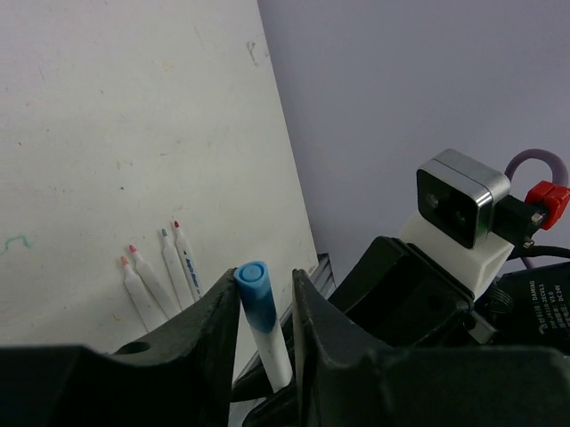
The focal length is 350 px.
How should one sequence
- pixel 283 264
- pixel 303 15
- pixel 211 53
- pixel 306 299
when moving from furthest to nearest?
pixel 303 15 > pixel 283 264 > pixel 211 53 > pixel 306 299

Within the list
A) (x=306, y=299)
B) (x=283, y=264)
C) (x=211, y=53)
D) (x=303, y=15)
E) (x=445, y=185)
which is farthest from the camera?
(x=303, y=15)

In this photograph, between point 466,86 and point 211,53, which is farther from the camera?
point 466,86

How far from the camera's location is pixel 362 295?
0.644 ft

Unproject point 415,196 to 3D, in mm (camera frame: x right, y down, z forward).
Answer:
(256, -41, 711)

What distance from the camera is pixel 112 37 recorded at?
12.65 inches

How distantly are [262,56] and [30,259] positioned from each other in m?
0.55

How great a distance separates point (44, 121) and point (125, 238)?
107 mm

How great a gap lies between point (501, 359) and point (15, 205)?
275 millimetres

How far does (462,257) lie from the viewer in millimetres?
190

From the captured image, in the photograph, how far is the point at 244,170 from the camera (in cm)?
52.0

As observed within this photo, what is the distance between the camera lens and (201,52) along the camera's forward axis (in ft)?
1.51

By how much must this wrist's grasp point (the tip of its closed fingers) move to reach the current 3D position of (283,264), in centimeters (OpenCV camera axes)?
(-0.4, 5.8, 44.7)

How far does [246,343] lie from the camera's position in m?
0.45

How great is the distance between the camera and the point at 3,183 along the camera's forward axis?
0.22 metres

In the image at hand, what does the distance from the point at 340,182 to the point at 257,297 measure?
25.50 inches

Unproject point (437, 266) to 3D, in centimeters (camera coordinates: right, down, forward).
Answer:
(8.5, 2.9, 20.0)

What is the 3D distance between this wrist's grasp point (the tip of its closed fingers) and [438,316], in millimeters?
88

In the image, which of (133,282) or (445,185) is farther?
(133,282)

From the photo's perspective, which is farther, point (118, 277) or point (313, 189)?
point (313, 189)

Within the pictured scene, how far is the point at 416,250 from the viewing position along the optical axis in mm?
209

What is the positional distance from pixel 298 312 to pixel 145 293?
0.790 ft

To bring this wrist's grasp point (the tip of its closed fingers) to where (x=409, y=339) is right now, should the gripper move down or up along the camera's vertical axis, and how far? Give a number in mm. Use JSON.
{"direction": "down", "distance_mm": 37}

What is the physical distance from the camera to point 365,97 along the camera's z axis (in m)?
0.70

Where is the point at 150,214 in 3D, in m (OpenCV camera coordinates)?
(-0.134, -0.001, 0.330)

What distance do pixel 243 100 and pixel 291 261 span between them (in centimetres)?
28.7

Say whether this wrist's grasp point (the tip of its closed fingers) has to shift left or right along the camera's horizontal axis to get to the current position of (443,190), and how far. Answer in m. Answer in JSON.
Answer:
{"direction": "right", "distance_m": 0.087}
